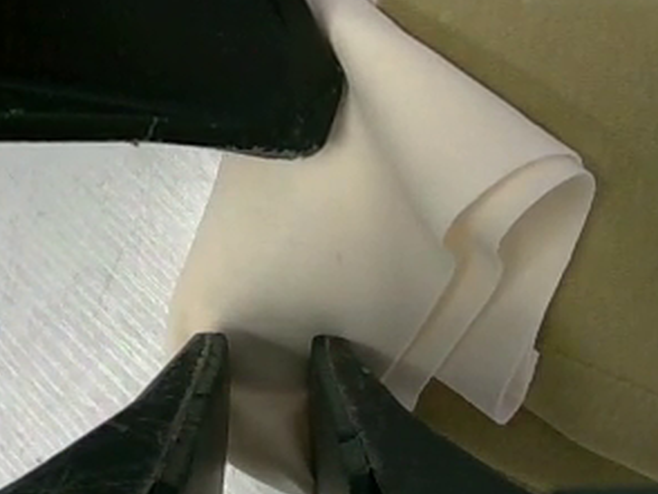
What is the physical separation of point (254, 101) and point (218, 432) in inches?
1.84

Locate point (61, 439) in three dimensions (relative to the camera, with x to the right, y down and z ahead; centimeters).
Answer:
(-5.6, 4.0, 18.1)

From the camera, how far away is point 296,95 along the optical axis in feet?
0.394

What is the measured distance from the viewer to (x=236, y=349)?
0.483 feet

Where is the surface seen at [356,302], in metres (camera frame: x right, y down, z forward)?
(0.004, 0.009, 0.136)

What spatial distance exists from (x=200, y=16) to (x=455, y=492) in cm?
6.3

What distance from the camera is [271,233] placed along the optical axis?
0.459 ft

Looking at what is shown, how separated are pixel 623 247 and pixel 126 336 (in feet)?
0.304

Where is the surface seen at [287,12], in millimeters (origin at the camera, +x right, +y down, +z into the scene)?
(-5, -30, 113)

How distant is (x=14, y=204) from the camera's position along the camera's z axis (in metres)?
0.171

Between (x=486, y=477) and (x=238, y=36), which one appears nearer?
(x=486, y=477)

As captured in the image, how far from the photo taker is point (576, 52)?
127 millimetres

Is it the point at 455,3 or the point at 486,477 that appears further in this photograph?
the point at 455,3

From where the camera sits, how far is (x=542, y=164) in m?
0.123

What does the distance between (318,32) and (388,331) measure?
0.151 ft

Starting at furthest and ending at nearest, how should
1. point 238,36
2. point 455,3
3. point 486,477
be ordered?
point 455,3 > point 238,36 > point 486,477

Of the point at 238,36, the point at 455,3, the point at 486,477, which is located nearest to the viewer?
the point at 486,477

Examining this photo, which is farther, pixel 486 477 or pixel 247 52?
pixel 247 52

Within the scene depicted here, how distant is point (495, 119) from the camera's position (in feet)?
0.409

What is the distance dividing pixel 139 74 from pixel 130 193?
0.058 meters

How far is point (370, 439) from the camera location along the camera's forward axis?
0.317 ft

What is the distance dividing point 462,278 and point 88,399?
86mm

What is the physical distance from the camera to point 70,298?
17.2 cm
